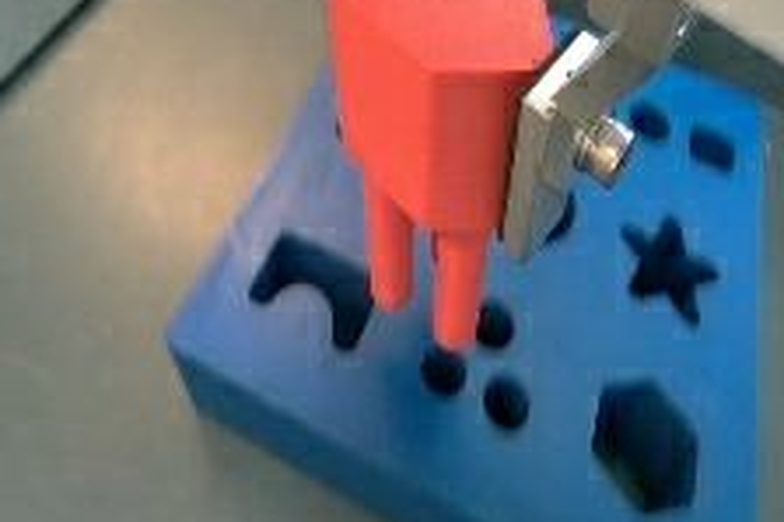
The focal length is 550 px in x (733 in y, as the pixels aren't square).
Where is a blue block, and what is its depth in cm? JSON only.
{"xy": [551, 485], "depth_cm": 20.2}
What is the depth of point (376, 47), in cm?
11.9
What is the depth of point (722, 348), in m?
0.233
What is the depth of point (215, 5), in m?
0.394
